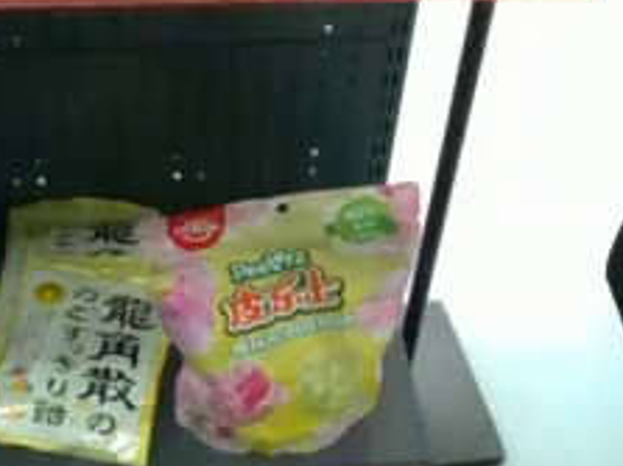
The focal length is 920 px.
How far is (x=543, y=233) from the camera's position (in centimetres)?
167.9

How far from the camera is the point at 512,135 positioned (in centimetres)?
185.7

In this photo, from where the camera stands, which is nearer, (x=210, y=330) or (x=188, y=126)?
(x=210, y=330)

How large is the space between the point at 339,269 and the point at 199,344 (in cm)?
10.1

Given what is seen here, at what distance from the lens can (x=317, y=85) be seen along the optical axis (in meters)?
0.787

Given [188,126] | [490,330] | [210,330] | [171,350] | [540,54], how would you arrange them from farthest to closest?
[540,54] > [490,330] > [188,126] > [171,350] > [210,330]

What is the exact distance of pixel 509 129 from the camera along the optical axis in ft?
6.132

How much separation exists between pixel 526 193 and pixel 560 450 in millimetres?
570

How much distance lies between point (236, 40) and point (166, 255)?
25.7cm

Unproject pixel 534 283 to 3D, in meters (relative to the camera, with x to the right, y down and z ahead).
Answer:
(0.359, 0.085, 1.567)

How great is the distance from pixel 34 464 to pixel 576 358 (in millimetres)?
995

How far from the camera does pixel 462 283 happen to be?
155.3cm

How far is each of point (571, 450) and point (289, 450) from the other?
778 mm

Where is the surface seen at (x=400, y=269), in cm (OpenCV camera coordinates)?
(5.5, 2.4, 59.1)

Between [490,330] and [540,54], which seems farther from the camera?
[540,54]

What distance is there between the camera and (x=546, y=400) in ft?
4.493

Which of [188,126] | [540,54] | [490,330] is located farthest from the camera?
[540,54]

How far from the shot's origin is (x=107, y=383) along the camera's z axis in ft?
2.156

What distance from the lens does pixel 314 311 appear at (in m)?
0.596

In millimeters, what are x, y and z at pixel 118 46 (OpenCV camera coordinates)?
(-153, -149, 734)

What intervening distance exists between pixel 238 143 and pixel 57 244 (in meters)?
0.181

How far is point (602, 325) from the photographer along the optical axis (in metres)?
1.490

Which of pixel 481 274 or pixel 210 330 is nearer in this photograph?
pixel 210 330
